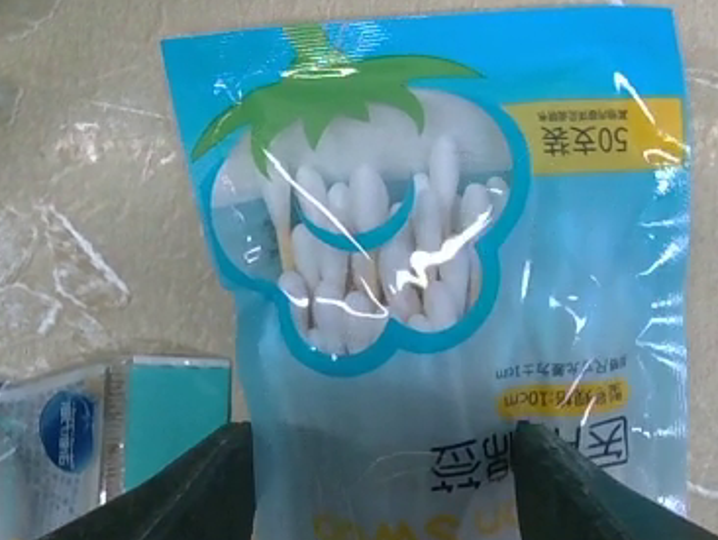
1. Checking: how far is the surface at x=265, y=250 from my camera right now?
The camera is 142 mm from the surface at x=265, y=250.
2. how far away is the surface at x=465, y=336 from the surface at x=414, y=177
My estimate is 30 mm.
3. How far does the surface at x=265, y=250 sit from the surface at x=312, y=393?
Around 27 mm.
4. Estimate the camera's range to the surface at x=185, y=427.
I'd estimate 154 mm.
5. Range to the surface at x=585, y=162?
The surface at x=585, y=162 sits about 140 mm away.
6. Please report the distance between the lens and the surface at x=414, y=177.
Around 140 mm.
